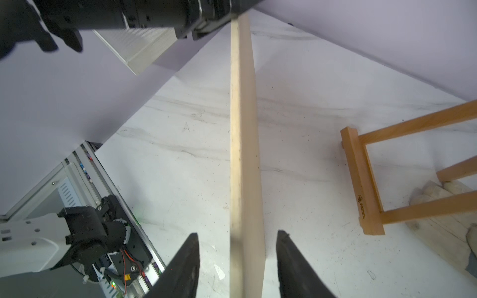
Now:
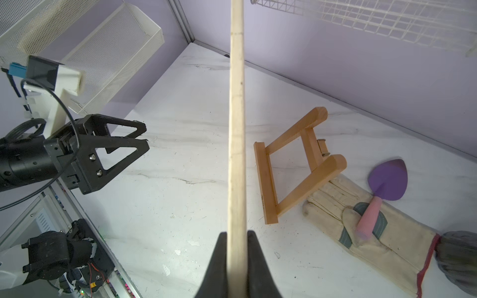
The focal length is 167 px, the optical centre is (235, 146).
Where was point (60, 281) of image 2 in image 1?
[86, 268]
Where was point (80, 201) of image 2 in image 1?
[110, 174]
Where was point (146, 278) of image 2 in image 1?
hidden
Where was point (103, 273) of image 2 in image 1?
[139, 265]
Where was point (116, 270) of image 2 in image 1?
[154, 262]
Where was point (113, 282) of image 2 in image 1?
[150, 277]
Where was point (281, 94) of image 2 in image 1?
[366, 75]
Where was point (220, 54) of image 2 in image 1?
[283, 21]
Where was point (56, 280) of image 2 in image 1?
[80, 266]
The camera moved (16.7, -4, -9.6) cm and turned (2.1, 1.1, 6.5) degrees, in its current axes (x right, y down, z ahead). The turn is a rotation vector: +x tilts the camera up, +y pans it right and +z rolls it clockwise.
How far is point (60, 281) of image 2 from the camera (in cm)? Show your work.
In image 1: (86, 268)
Lens distortion: small, but non-square pixels can throw off triangulation
Depth by eye ≈ 46.9 cm
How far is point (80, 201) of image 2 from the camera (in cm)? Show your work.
In image 1: (110, 174)
Lens distortion: small
With the camera's turn undone = (110, 174) rotated by (-2.1, -1.1, -6.5) degrees = (108, 195)
Shift in x = 108 − 80 = 28 px
Pixels from centre = 108 − 235 = -127 px
Depth = (focal length × move right − pixels from centre × move ahead) / shift = (167 × 16.7 − (-127) × (-9.6)) / 28 = (2788.9 − 1219.2) / 28 = 1569.7 / 28 = 56.1 cm
